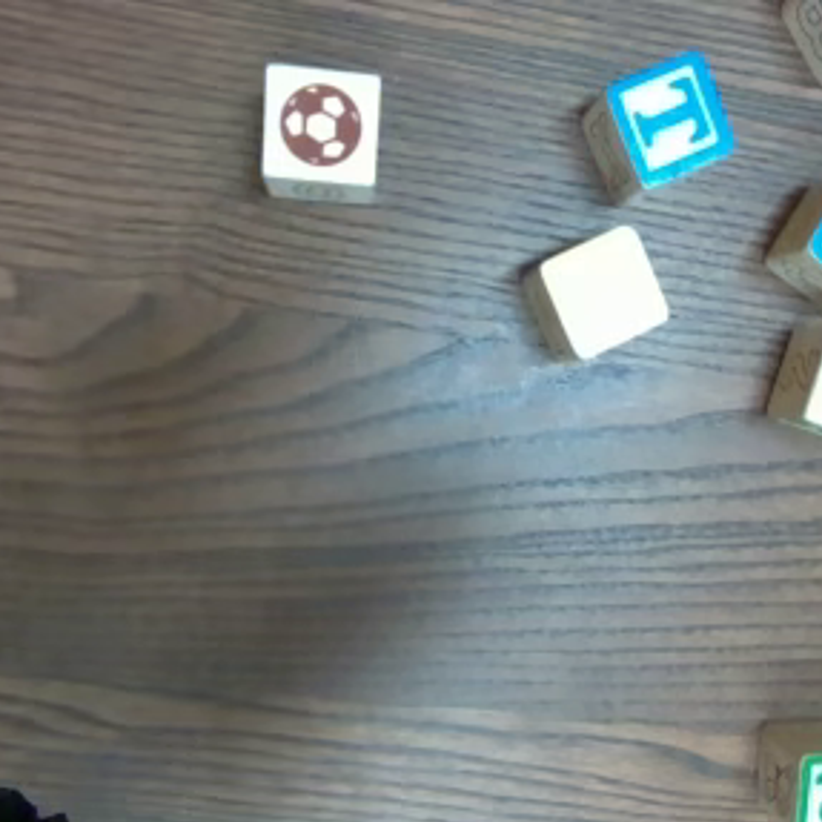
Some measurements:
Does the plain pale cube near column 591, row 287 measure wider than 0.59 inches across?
Yep

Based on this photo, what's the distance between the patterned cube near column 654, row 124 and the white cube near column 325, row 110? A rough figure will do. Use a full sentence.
A straight line from the patterned cube near column 654, row 124 to the white cube near column 325, row 110 would be 4 inches long.

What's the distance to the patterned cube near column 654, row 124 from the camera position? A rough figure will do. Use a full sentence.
The picture puts the patterned cube near column 654, row 124 at a depth of 10 inches.

